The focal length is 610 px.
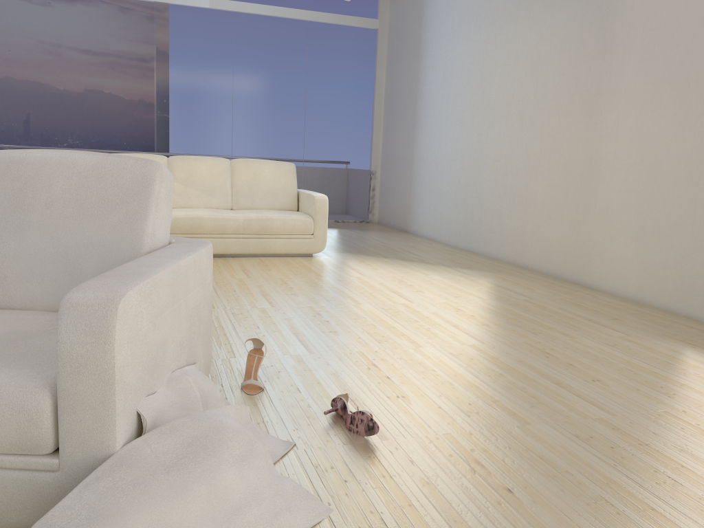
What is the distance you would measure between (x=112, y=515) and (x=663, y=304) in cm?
383

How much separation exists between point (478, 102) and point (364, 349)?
416 cm

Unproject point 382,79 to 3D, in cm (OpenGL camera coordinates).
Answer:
(44, 263, -870)

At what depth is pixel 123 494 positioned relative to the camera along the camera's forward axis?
3.93ft

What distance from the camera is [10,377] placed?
4.30 feet

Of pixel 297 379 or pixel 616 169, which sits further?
pixel 616 169

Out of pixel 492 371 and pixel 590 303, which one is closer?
pixel 492 371

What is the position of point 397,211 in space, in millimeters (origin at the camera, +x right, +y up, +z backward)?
(622, 716, -8298)

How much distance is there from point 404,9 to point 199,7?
2.66m

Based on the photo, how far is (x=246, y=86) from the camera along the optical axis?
26.8ft

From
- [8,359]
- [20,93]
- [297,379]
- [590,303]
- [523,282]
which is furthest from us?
[20,93]

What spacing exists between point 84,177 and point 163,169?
232 millimetres

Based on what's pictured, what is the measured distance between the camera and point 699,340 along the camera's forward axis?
10.9 ft

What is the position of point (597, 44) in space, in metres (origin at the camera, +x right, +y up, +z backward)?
(1.85, 1.66, -4.61)

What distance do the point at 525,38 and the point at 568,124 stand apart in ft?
3.48

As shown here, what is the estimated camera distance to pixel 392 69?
332 inches

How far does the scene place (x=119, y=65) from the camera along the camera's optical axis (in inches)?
529

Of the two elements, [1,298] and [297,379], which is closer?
[1,298]

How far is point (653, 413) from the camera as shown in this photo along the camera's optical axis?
226cm

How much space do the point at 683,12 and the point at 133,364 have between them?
4045mm

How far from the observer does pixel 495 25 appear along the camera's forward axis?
5947mm

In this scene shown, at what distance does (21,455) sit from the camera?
4.29ft

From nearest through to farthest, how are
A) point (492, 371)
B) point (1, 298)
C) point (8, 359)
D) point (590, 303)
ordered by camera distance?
point (8, 359) → point (1, 298) → point (492, 371) → point (590, 303)
